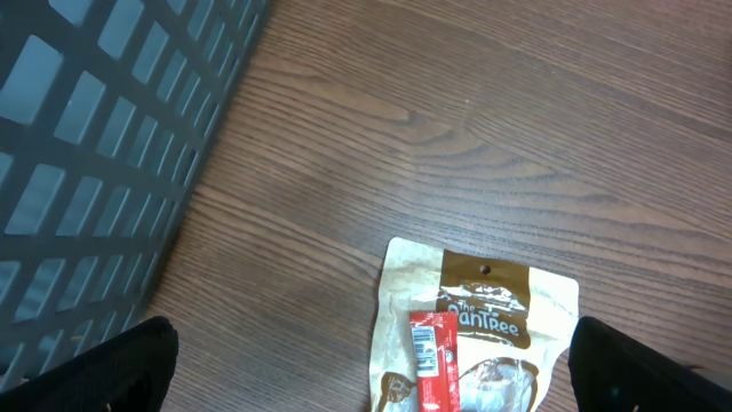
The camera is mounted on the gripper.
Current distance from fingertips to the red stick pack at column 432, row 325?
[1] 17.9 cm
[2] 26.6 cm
[1]
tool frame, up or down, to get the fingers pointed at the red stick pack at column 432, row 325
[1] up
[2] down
[2]
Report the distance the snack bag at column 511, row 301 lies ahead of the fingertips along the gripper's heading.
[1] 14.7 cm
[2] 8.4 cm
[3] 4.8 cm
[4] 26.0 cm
[1]
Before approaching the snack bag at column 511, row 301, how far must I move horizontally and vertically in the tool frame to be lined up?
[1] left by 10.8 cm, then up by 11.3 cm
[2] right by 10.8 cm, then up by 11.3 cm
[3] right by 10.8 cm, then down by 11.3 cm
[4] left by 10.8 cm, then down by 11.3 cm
[3]
